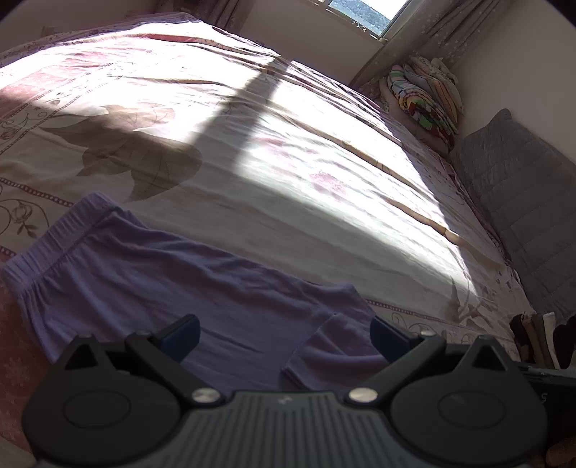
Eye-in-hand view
Q1. Please tell me the depth of pixel (150, 215) as seen from the camera.
A1. About 0.218 metres.

Q2. Assess if pixel (100, 255) is at a larger distance from the camera than pixel (249, 225). Return a boolean.
A2. False

Q3. Estimate depth: pixel (96, 278).
A3. About 0.149 metres.

Q4. Give me the range from the camera to pixel (83, 91).
A4. About 0.271 metres.

Q5. What is the depth value of pixel (406, 98)?
A5. About 1.537 metres.

